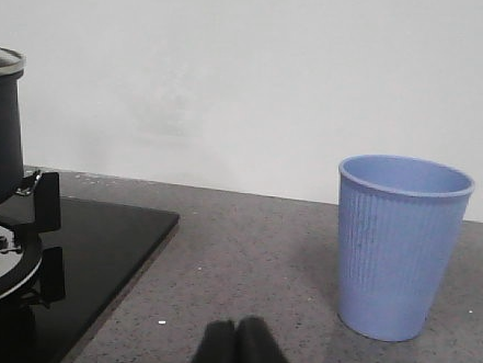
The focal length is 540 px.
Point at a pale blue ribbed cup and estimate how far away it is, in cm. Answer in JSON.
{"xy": [402, 203], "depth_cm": 30.1}
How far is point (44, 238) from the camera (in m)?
0.446
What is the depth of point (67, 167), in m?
0.634
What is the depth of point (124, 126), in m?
0.602
